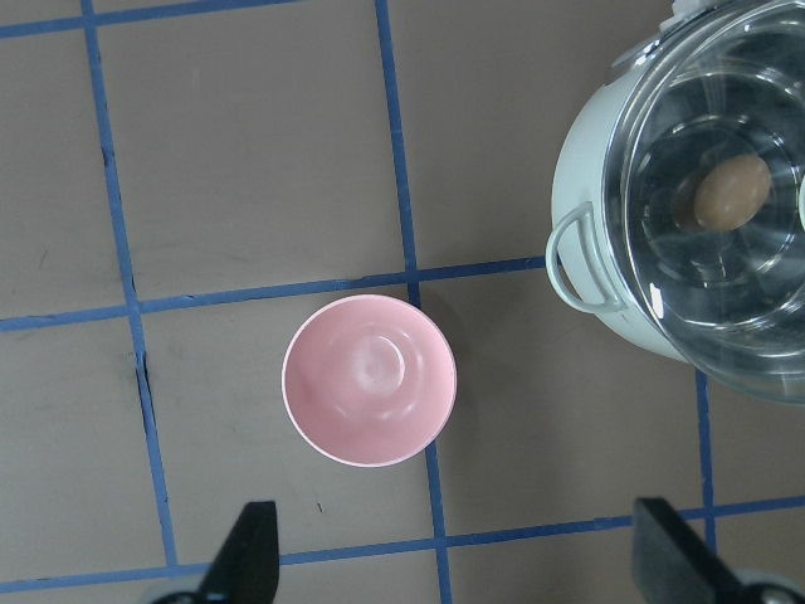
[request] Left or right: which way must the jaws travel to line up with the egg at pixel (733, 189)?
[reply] right
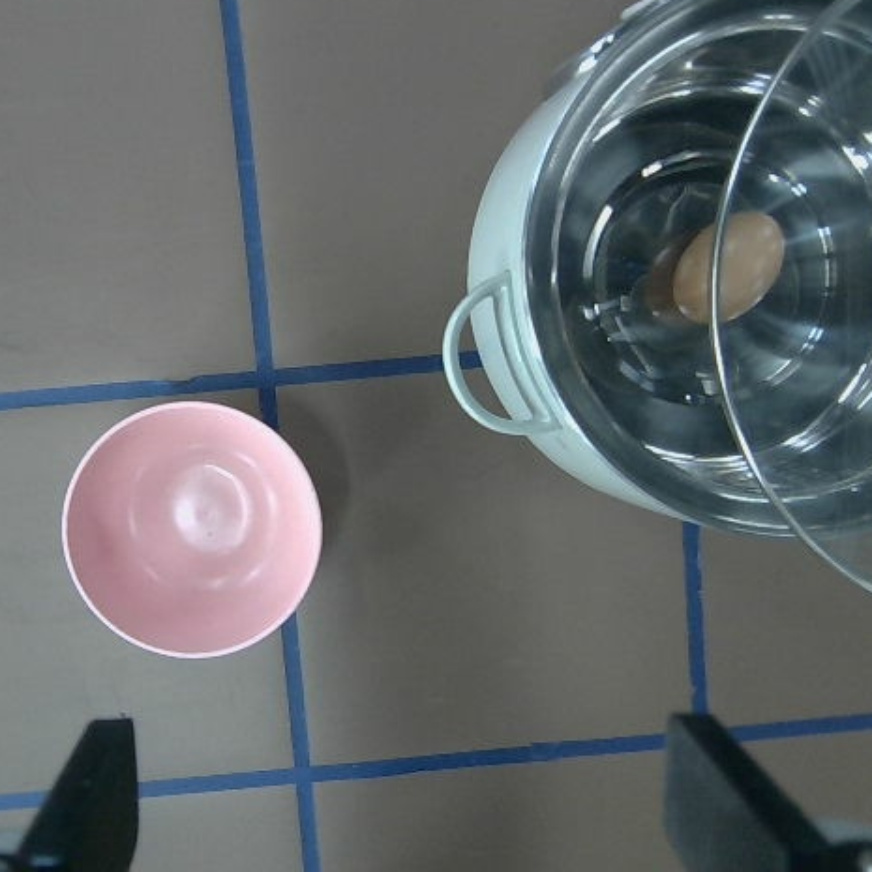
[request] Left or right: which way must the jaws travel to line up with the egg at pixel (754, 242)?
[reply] right
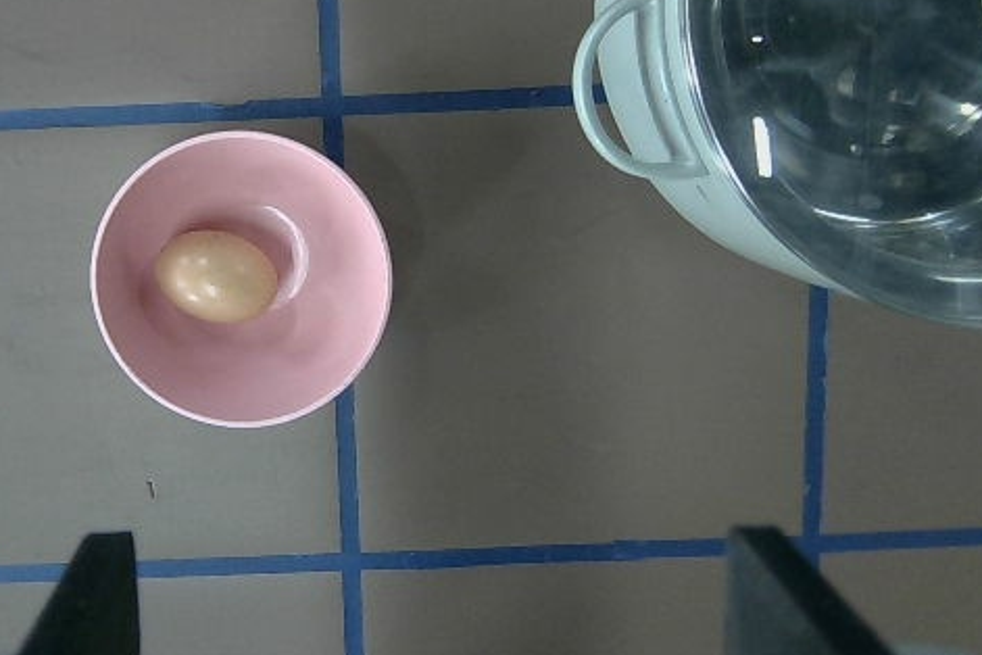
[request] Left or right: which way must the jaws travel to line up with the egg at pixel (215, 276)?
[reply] left
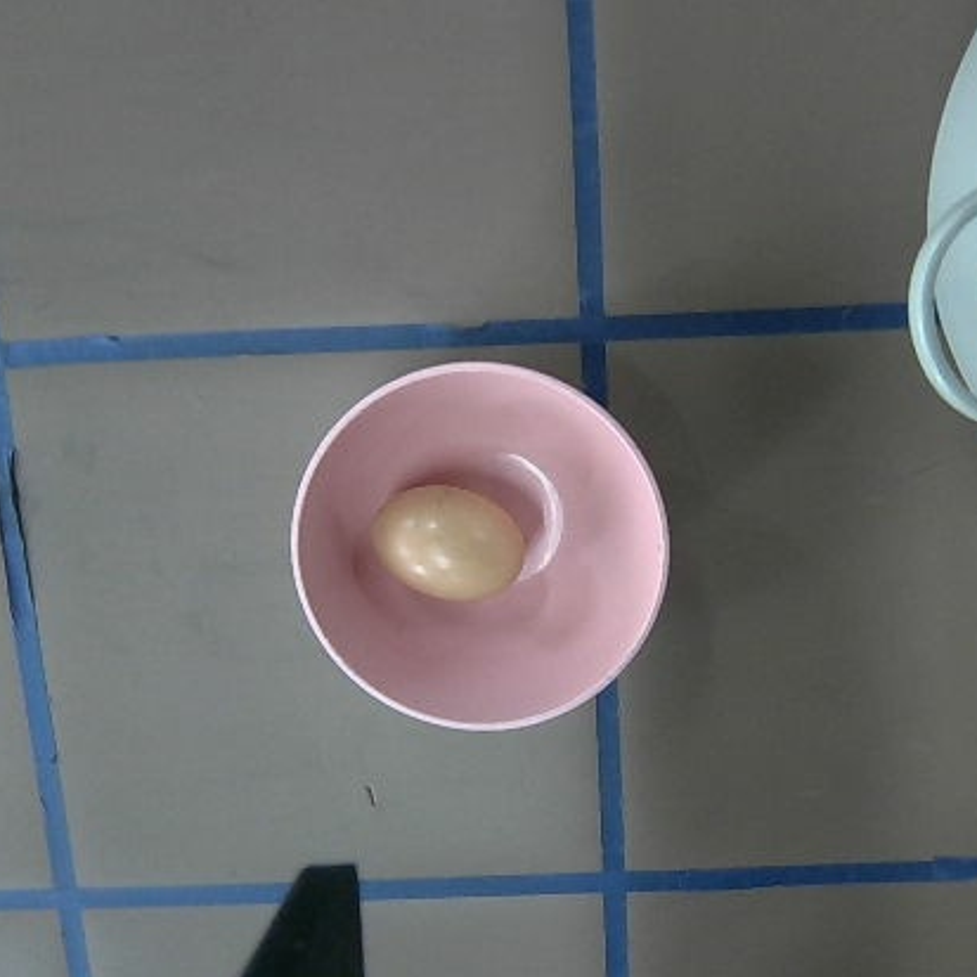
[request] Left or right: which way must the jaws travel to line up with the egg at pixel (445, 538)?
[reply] left
